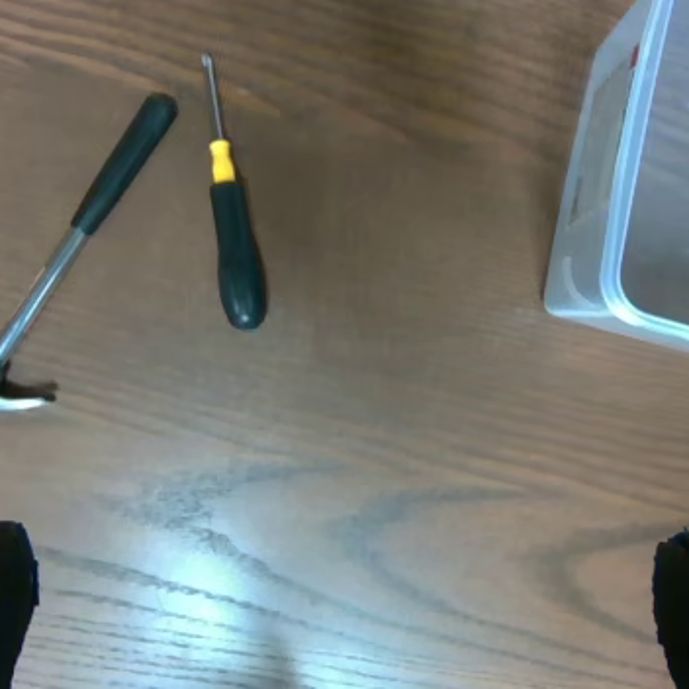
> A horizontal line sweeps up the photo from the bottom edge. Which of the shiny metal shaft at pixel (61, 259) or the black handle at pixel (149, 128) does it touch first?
the shiny metal shaft
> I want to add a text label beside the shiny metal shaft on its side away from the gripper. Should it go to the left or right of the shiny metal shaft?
left
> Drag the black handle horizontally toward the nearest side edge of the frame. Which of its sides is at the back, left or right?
right
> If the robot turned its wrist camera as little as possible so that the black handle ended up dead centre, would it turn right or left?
left
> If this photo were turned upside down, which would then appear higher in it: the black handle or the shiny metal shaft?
the shiny metal shaft
